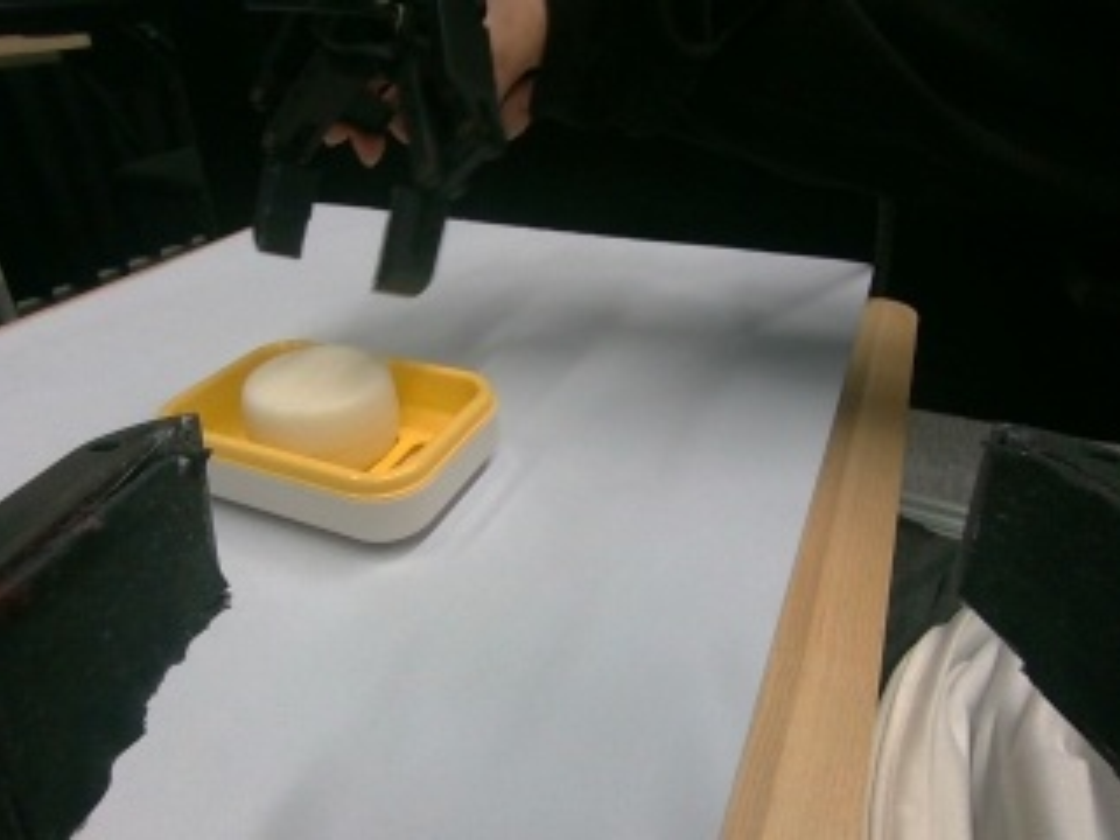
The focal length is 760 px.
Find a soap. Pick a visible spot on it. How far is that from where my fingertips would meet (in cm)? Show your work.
Where the fingertips would meet: at (579, 470), depth ~ 11.4 cm
Soap: at (320, 407), depth ~ 30.0 cm
Ahead = object depth - fingertip depth = 30.0 - 11.4 = 18.6 cm
Right of the fingertips ~ -8.6 cm
Down from the fingertips ~ -1.3 cm
Straight-line distance = sqrt(ahead**2 + right**2 + down**2) = sqrt(18.6**2 + (-8.6)**2 + (-1.3)**2) = 20.5 cm
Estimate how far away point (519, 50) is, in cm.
32.7
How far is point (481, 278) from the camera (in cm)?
55.6
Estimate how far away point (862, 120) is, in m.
0.328
